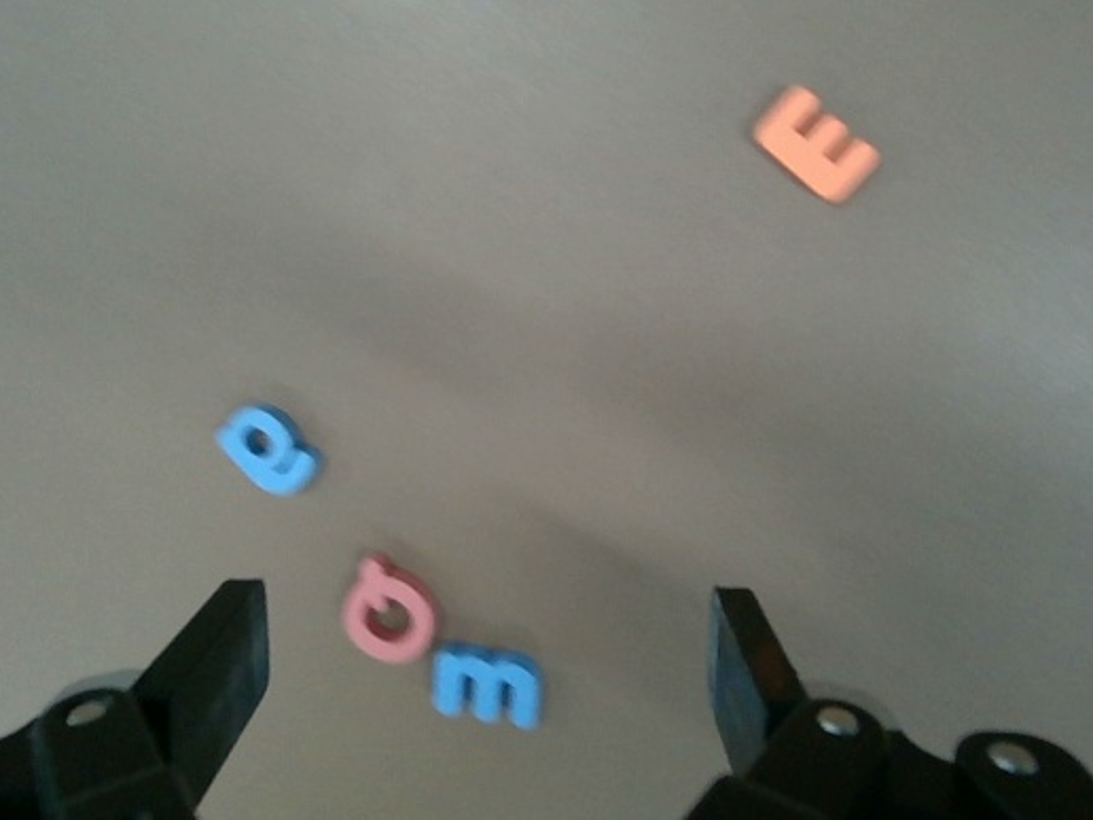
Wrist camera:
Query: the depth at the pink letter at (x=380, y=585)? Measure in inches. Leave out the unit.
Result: 11.4
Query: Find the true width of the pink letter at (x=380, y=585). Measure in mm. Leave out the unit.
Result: 33
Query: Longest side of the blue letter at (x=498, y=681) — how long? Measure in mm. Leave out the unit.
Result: 38
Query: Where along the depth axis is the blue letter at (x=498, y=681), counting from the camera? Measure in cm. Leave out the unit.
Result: 28.9
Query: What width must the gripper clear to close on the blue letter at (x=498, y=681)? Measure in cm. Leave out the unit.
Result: 2.5
